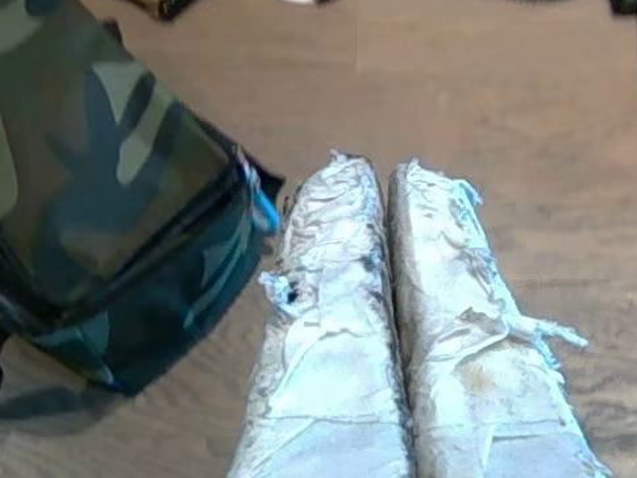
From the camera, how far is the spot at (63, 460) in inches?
26.4 in
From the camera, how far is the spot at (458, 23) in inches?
34.1 in
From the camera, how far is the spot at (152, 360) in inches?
26.6 in
